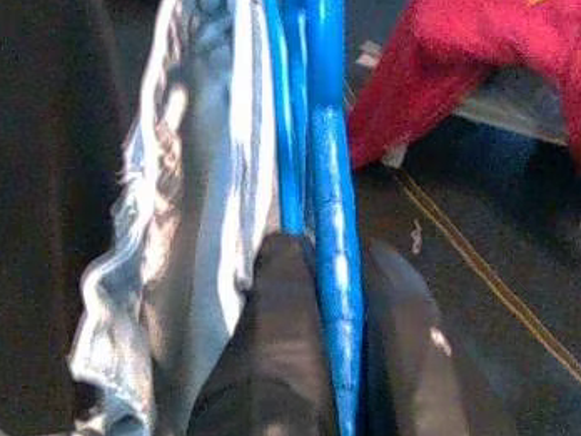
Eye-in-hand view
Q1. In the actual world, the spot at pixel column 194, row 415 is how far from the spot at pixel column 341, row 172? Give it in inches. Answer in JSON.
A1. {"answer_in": 1.5}

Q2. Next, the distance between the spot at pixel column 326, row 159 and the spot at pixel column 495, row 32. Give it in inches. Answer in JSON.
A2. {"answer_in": 45.0}

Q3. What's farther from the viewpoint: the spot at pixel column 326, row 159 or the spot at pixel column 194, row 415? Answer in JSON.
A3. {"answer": "spot at pixel column 326, row 159"}

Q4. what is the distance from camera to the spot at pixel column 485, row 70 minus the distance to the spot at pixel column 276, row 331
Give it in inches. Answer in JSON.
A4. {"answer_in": 43.1}

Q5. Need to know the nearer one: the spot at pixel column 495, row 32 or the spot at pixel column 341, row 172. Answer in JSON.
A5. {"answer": "spot at pixel column 341, row 172"}

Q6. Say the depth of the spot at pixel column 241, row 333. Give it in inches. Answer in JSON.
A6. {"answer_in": 2.9}

